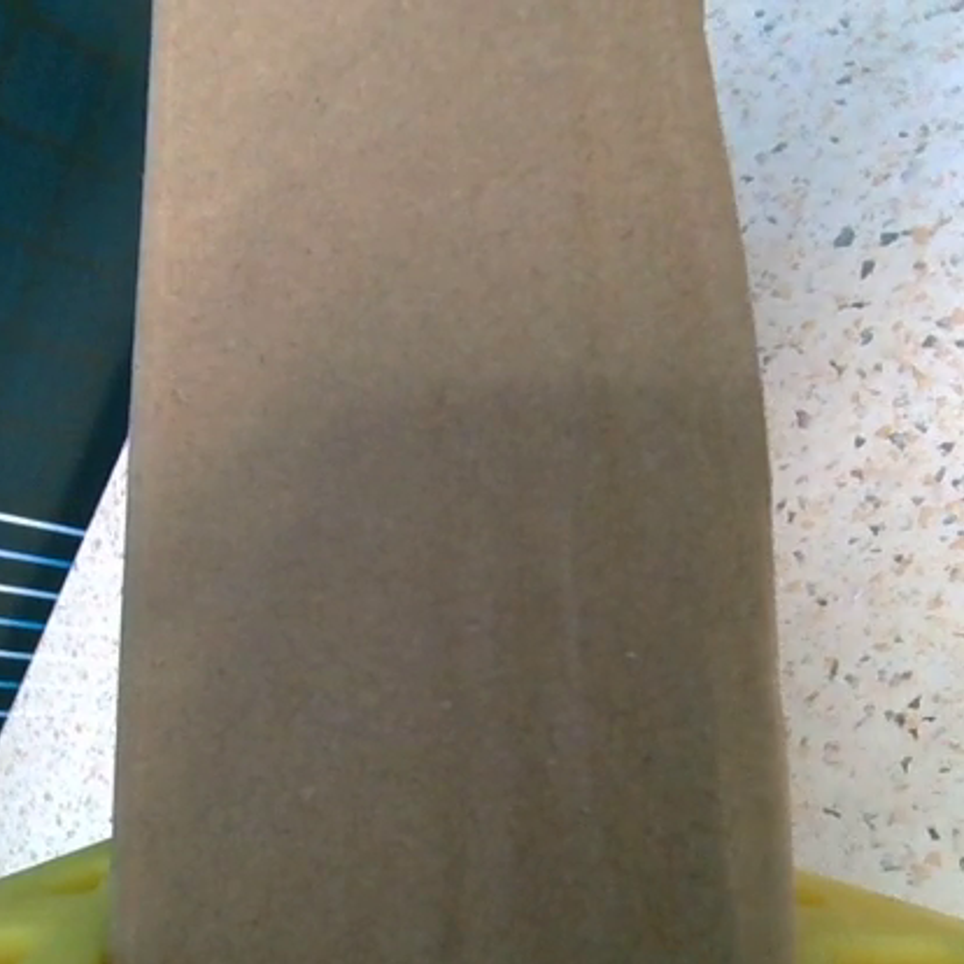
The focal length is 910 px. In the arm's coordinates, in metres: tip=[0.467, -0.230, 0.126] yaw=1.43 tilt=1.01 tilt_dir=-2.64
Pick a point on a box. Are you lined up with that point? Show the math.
Box: at (431, 536)
Where the gripper would land if it went straight down: (838, 855)
Offset right in the image: about 0.022 m, after correcting for the viewing angle (in raw pixels, the point is left of the landing spot)
Offset up in the image: about 0.028 m
Image right, in the arm's axes = (cos(yaw), sin(yaw)) = (cos(1.43), sin(1.43)) = (0.140, 0.990)
Image up, in the arm's axes = (-sin(yaw), cos(yaw)) = (-0.990, 0.140)
Move = offset right * image right + offset up * image up = 0.022 * (0.140, 0.990) + 0.028 * (-0.990, 0.140) = (-0.025, 0.026) m
Goal = tip + move = (0.467, -0.230) + (-0.025, 0.026) = (0.442, -0.204) m
Distance to move = sqrt((-0.025)^2 + 0.026^2) = 0.036 m
Lined up (within 0.02 m)? 0.036 >= 0.02, so no
